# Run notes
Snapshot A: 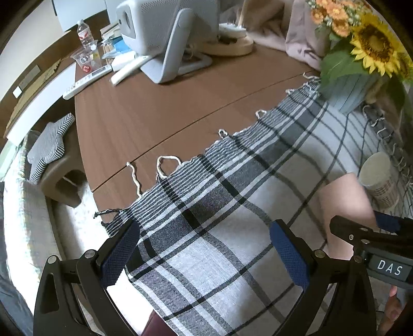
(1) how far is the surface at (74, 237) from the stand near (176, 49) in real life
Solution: The distance is about 133.6 centimeters.
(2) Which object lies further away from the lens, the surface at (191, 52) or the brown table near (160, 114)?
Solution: I'd go with the surface at (191, 52).
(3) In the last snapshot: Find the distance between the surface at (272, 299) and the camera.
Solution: 12.2 centimeters or so.
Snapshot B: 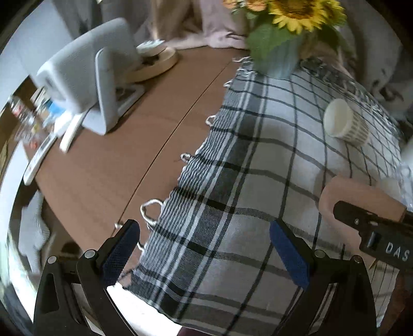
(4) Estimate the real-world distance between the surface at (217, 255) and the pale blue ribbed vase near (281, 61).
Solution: It comes to 36.6 centimeters.
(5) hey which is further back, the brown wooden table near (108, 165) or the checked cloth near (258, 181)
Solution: The brown wooden table is farther.
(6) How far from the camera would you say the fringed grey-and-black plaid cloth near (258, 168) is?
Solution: Roughly 19.5 centimeters.
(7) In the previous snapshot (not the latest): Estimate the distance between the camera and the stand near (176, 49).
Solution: Looks like 19.1 centimeters.
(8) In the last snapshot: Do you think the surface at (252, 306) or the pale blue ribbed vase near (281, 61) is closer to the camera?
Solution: That would be the surface at (252, 306).
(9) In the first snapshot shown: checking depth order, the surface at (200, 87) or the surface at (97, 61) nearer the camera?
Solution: That's the surface at (200, 87).
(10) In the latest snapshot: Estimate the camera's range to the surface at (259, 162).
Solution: Estimated at 19.9 centimeters.
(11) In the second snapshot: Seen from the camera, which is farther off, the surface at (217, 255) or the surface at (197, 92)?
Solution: The surface at (197, 92) sits farther back.
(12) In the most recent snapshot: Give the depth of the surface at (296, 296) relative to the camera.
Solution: Approximately 12.4 centimeters.
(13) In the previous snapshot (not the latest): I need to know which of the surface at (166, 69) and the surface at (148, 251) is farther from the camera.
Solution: Probably the surface at (166, 69).
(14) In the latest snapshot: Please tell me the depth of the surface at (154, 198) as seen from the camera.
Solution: It's about 19.3 centimeters away.
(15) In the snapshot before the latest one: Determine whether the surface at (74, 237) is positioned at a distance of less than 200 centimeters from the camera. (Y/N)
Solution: Y
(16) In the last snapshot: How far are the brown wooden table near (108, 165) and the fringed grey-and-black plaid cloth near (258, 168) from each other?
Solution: Around 22.2 centimeters, point to point.
